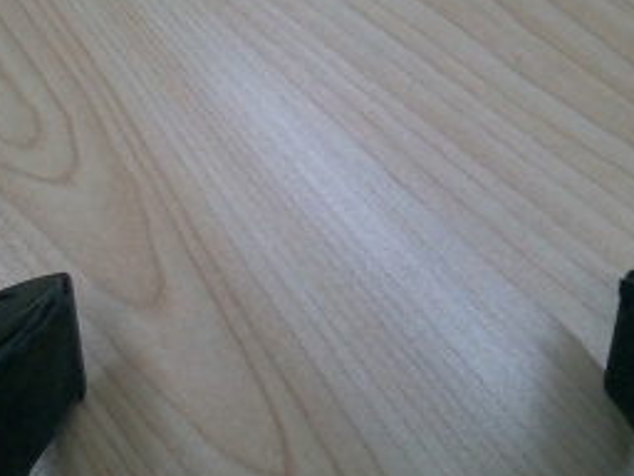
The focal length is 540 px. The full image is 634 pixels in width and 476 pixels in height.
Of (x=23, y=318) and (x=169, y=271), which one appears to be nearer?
(x=23, y=318)

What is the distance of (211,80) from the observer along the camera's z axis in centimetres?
12.8

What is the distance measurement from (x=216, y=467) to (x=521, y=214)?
7.8cm

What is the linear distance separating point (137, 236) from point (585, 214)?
0.305 ft

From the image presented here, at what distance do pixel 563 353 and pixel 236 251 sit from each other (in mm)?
64

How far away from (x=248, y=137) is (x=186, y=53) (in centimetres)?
3.1

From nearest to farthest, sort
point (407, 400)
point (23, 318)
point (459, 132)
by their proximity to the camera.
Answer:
point (23, 318) < point (407, 400) < point (459, 132)

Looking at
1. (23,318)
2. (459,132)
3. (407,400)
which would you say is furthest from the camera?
(459,132)

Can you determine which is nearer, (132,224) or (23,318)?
(23,318)

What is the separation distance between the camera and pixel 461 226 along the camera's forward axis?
0.11 m

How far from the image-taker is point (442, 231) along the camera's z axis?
0.11 metres

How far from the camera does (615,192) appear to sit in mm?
118

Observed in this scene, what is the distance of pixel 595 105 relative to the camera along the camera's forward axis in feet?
0.43

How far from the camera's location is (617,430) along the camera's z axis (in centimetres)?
9.4

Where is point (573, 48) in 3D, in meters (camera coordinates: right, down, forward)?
(0.064, -0.048, 0.138)

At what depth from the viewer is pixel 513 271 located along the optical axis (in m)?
0.11

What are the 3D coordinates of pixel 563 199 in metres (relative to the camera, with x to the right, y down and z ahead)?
(0.052, -0.008, 0.117)

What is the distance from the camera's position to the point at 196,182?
11.4 cm

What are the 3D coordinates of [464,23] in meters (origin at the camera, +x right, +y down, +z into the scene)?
(0.038, -0.055, 0.141)

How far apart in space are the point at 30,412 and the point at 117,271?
4.2 cm

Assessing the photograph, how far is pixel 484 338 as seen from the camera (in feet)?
0.33

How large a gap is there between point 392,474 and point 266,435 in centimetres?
2.2

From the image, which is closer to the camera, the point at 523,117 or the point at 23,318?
the point at 23,318
